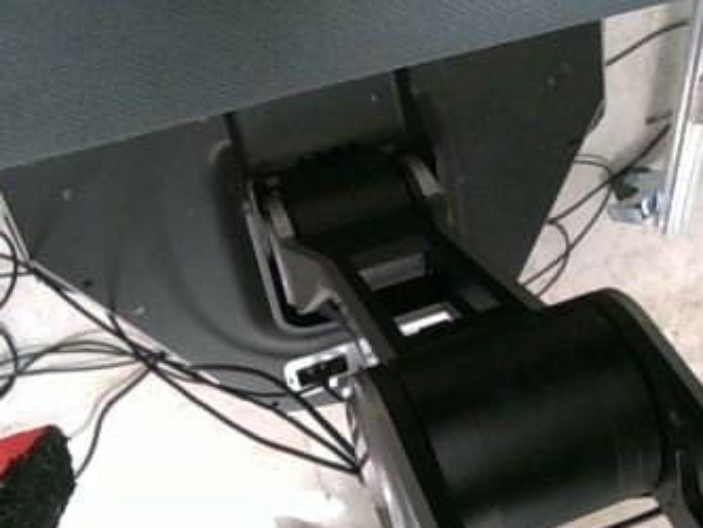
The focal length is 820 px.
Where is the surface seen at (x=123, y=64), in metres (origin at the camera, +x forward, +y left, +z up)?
(0.130, 0.035, 0.031)

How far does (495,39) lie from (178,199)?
70.4 cm

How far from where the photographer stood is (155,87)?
0.13 meters

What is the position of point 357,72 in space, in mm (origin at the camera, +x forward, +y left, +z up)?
(142, -1, 33)

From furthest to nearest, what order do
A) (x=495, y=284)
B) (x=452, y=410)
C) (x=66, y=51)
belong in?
(x=495, y=284)
(x=452, y=410)
(x=66, y=51)

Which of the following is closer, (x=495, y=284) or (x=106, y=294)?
(x=495, y=284)

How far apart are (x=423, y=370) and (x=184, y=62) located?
0.35 m

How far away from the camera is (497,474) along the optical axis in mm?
435

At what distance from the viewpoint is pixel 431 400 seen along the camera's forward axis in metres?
0.45

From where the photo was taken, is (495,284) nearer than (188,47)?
No

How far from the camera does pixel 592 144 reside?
54.02 inches

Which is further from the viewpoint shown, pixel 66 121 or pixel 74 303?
pixel 74 303

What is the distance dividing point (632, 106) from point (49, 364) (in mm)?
1014

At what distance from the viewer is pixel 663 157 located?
1423 millimetres

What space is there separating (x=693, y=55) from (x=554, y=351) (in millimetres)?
1039

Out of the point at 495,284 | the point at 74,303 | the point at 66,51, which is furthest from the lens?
the point at 74,303

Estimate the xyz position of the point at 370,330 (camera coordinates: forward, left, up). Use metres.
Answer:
(0.585, -0.014, -0.047)

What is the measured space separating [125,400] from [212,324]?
1.586 feet

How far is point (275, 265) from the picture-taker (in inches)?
33.23

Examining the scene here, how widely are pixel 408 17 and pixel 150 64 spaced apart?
4.3 cm

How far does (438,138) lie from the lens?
859 millimetres

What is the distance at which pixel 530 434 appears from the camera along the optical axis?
0.44 m

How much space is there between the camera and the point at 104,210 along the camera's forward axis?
81.0cm
